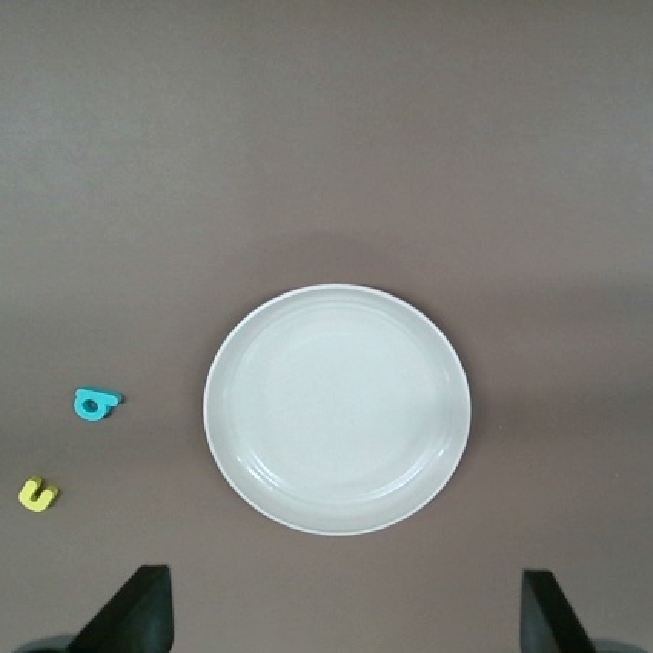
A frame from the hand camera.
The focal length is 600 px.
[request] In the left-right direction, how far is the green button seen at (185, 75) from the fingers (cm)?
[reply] Green button not visible.
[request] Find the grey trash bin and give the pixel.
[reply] Not in the image.
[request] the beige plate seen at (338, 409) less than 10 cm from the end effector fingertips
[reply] No.
